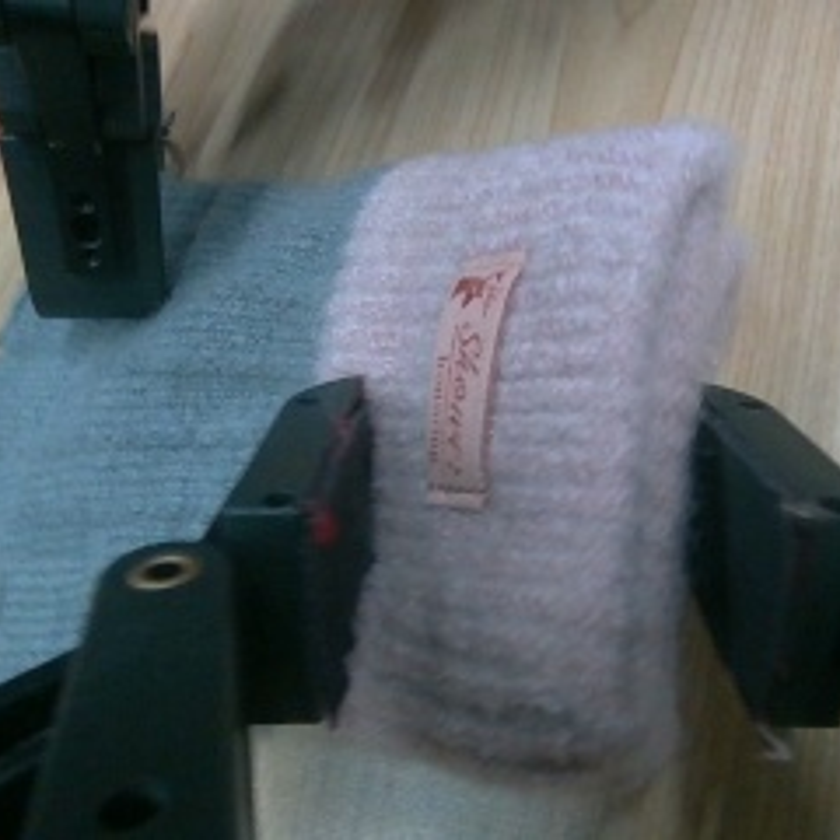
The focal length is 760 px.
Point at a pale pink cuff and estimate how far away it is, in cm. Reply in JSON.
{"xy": [551, 316], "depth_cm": 9.4}
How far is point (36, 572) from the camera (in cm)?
14.3
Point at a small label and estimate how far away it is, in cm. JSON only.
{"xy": [474, 376], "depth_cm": 9.6}
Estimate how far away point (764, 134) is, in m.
0.125
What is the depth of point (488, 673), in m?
0.089
